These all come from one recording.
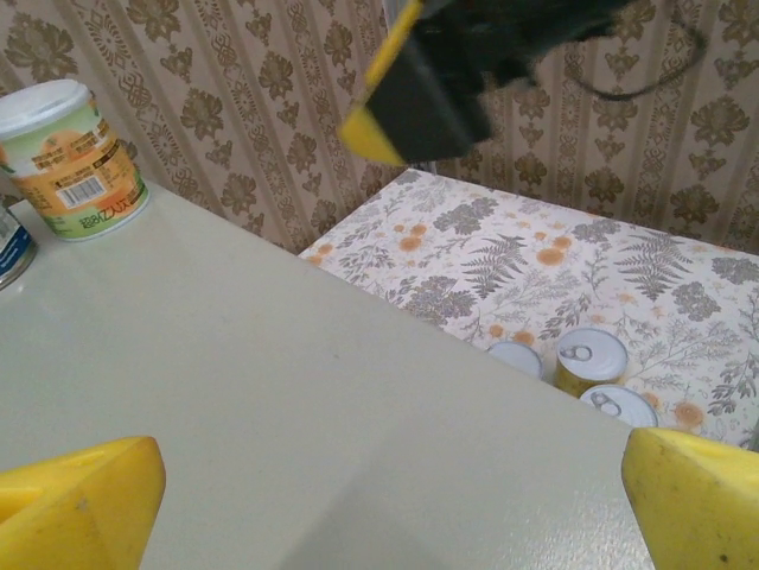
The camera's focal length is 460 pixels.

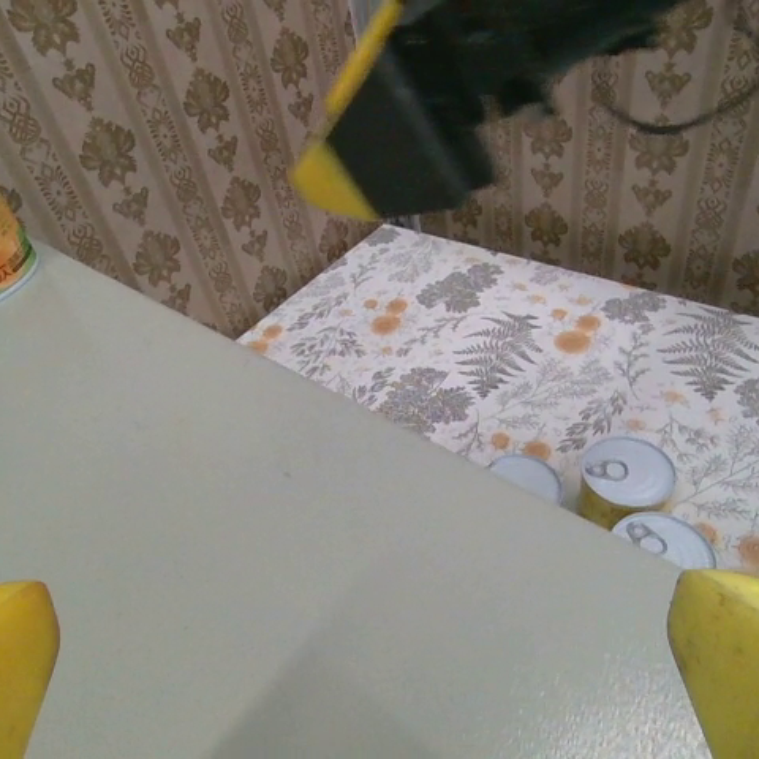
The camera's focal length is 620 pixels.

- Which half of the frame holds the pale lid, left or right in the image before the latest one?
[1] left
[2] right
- [2]
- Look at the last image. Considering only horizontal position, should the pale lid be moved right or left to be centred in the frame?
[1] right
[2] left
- [2]
